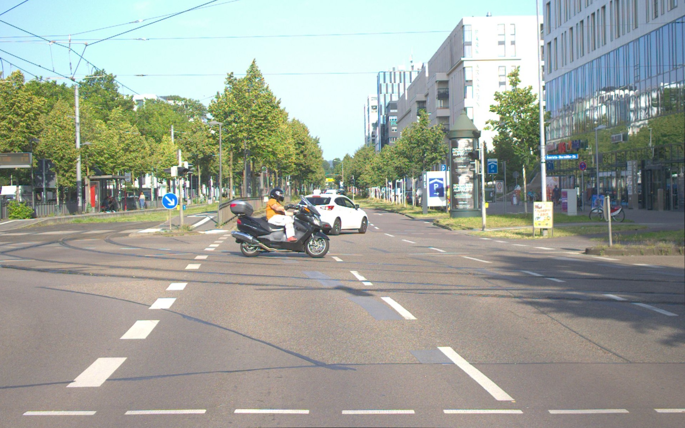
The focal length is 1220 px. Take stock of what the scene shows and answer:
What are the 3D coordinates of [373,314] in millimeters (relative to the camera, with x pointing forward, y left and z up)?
(14311, -385, -1216)

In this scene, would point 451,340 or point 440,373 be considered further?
point 451,340

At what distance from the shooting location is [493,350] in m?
11.4

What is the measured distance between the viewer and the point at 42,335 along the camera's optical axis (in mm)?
12619

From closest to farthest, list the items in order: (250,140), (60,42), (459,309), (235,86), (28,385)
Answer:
1. (28,385)
2. (459,309)
3. (60,42)
4. (235,86)
5. (250,140)

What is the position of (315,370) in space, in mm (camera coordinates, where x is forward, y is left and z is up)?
(10195, 202, -1328)

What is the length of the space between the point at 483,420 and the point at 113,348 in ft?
15.3

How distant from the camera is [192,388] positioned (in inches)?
365

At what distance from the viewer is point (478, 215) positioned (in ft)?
195

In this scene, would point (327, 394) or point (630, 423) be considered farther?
point (327, 394)

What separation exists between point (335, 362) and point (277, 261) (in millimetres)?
14664

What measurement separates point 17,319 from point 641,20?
70.2 m

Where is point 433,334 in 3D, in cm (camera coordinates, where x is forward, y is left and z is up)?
(1245, -95, -126)

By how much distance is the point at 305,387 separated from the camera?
9.43 m

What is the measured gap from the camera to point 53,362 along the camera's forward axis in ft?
34.9

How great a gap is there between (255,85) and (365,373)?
2208 inches

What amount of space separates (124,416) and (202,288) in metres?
10.2

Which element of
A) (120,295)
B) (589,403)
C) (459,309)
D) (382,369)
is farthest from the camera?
(120,295)

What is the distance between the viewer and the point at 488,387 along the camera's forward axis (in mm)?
9187

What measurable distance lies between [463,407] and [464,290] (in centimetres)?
918

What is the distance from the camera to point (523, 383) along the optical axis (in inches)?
370

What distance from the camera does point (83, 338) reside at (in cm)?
1233
